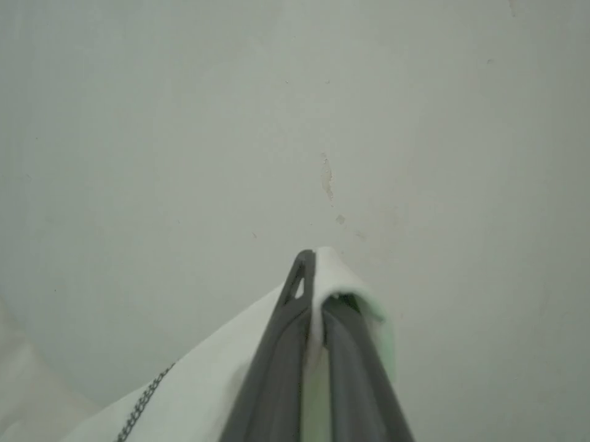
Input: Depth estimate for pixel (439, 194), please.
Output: About 46.4 centimetres
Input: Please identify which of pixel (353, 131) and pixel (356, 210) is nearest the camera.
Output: Pixel (353, 131)
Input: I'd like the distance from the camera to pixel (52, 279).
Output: About 87.5 centimetres
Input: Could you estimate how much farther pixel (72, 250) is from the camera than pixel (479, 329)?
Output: About 39.2 centimetres
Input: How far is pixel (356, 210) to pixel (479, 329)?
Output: About 26.6 centimetres
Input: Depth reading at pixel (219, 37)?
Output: About 48.4 centimetres
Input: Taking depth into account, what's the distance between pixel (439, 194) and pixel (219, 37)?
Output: About 42.7 centimetres
